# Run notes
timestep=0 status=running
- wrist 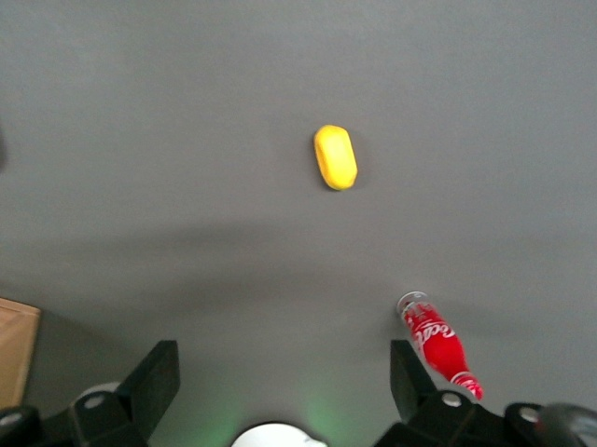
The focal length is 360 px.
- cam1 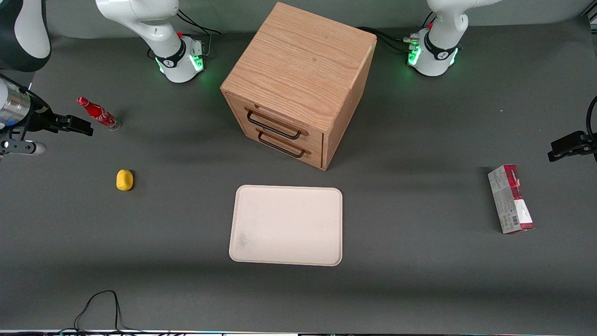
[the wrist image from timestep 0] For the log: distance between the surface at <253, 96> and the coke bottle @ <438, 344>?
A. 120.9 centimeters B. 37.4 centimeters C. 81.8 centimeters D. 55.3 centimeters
B
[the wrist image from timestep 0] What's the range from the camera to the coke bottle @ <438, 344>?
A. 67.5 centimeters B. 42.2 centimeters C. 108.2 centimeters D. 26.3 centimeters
B
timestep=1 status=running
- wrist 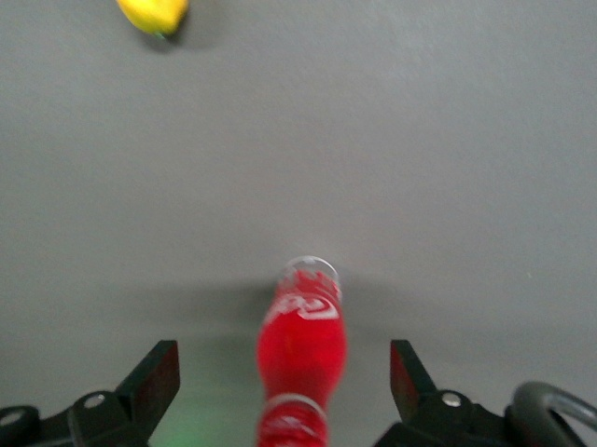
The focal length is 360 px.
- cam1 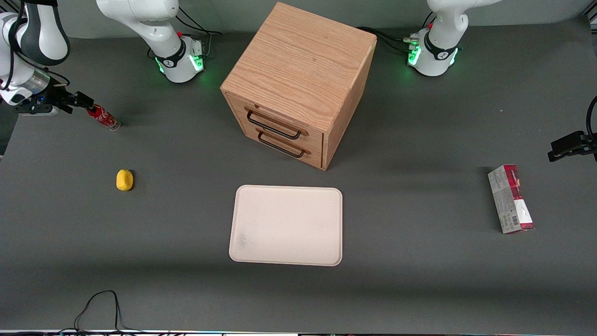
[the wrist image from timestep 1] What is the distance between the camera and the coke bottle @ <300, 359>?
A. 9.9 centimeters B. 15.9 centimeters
B
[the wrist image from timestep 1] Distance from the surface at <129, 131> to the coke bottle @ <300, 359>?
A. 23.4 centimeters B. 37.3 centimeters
A
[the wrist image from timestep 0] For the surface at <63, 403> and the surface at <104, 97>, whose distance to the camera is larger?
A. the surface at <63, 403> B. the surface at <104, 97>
A
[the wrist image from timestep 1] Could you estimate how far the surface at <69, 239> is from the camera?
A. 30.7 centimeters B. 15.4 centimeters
A
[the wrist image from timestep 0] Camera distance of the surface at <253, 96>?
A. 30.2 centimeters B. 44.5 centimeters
B
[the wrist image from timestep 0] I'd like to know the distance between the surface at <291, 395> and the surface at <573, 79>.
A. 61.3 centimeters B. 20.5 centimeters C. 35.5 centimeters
A
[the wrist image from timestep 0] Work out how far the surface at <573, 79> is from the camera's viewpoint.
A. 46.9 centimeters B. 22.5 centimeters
A
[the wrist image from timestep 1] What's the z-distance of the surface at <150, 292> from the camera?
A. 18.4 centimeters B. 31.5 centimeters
B
